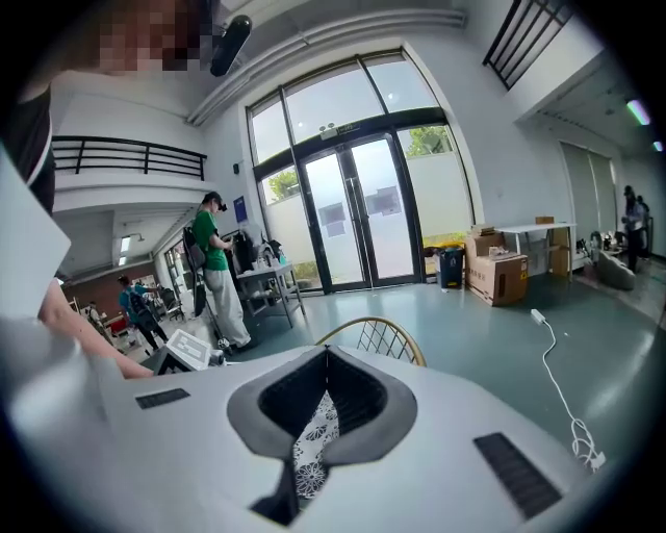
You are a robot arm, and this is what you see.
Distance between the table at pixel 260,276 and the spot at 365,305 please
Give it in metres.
1.34 m

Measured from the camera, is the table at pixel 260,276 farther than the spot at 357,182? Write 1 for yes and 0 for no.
0

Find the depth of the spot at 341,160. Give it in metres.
2.12 m

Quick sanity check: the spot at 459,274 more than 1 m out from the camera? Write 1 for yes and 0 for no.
1

